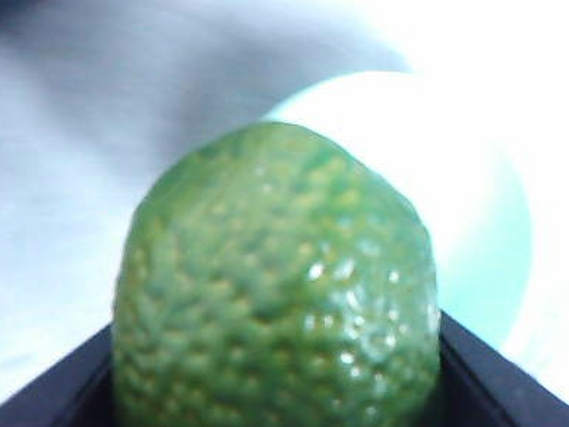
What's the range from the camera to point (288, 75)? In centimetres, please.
28 cm.
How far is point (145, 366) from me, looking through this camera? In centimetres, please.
9 cm.
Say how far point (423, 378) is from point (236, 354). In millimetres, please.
28 mm.
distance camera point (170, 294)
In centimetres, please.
9 cm.
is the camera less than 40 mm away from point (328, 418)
No.
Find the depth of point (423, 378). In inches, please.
4 in.
